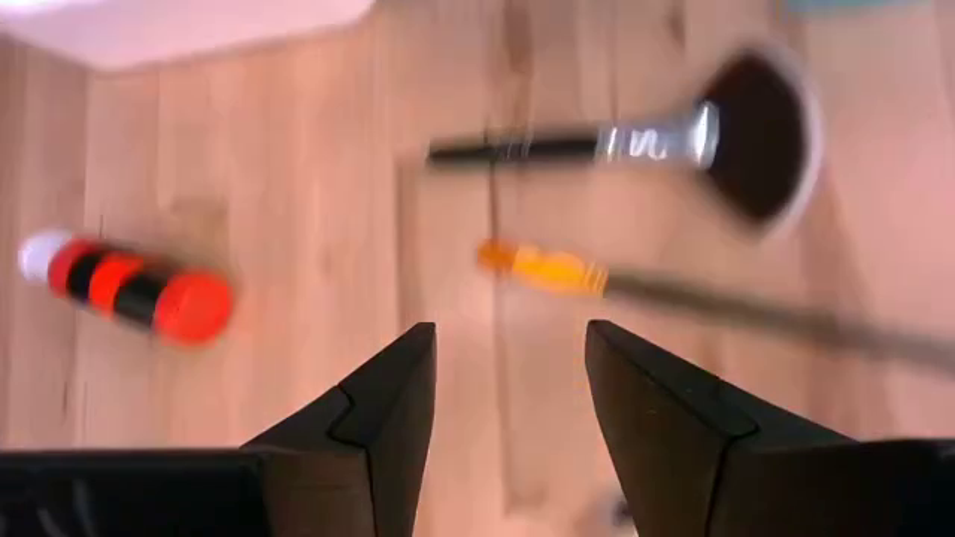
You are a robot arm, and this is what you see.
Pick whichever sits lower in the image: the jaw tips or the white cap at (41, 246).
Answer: In the image, the jaw tips appear lower than the white cap at (41, 246).
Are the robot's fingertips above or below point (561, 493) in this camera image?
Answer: In the camera image, the robot's fingertips are above point (561, 493).
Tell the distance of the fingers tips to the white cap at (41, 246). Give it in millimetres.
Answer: Estimated at 248mm.
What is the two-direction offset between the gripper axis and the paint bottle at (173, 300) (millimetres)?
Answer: It's 140mm left and 31mm down.
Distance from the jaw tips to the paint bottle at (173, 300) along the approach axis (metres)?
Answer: Approximately 0.093m.
